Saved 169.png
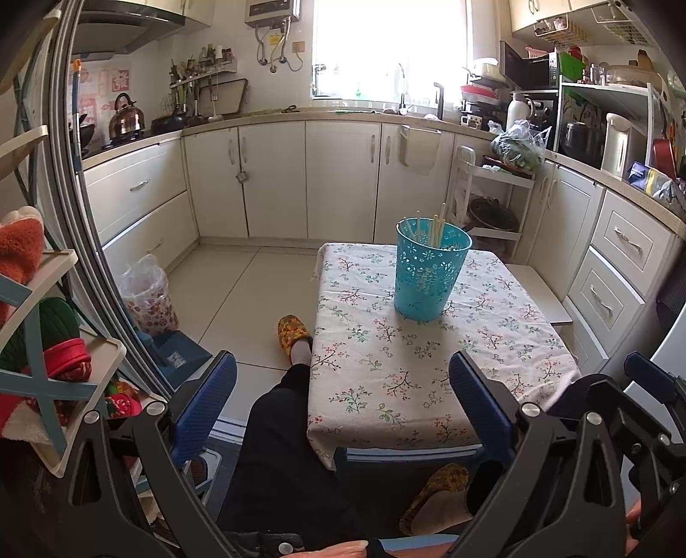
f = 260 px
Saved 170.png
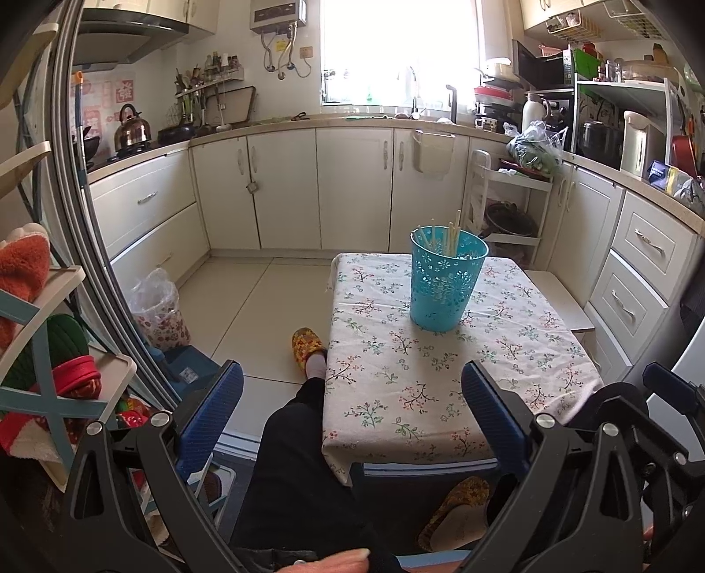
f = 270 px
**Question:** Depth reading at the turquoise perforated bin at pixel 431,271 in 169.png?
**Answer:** approximately 40.6 centimetres

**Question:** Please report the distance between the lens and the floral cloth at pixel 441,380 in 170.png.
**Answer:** approximately 38.1 centimetres

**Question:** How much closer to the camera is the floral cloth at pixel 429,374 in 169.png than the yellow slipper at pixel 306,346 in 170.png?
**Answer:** 49.3 centimetres

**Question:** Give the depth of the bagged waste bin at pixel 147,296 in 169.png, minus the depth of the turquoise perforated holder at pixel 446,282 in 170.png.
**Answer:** 38.1 centimetres

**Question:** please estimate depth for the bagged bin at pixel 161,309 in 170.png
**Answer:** approximately 81.6 centimetres

